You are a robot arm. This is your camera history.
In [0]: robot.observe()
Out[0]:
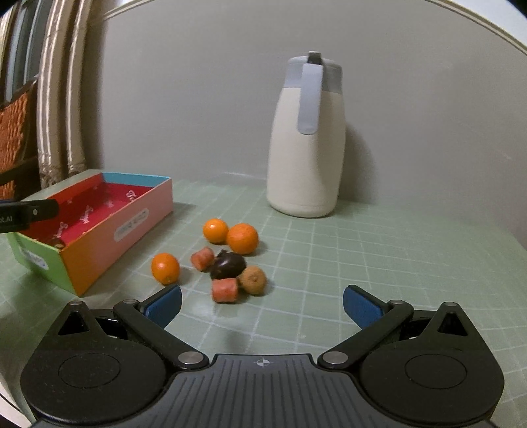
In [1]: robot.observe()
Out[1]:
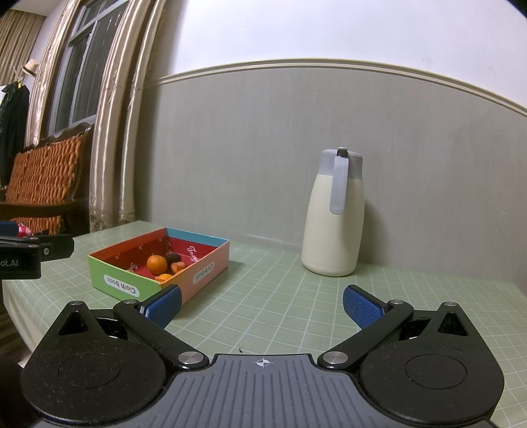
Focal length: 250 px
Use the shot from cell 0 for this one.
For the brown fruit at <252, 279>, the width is 0.029 m.
